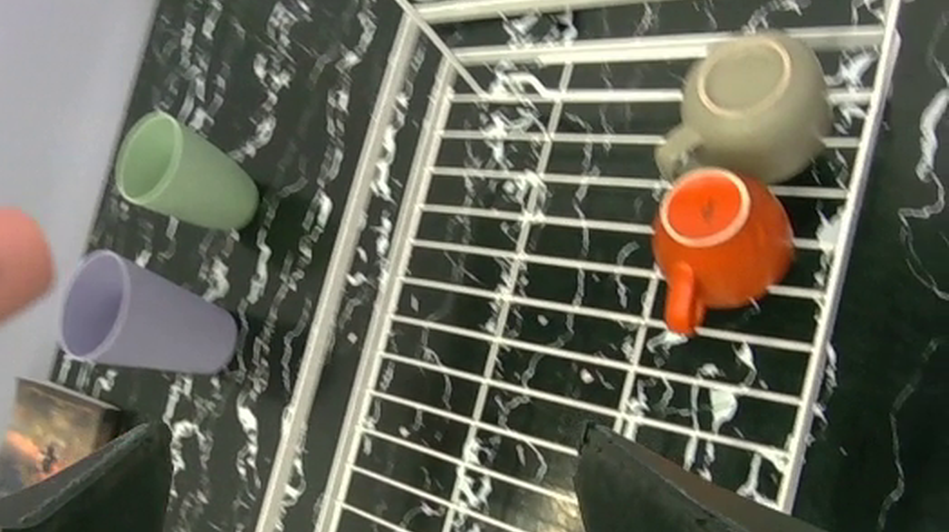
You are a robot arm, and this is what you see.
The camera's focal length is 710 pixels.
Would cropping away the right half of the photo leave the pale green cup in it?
yes
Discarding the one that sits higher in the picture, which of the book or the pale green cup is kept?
the book
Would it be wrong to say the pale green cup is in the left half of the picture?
no
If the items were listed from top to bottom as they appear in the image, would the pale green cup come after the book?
no
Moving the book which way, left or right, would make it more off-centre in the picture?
left
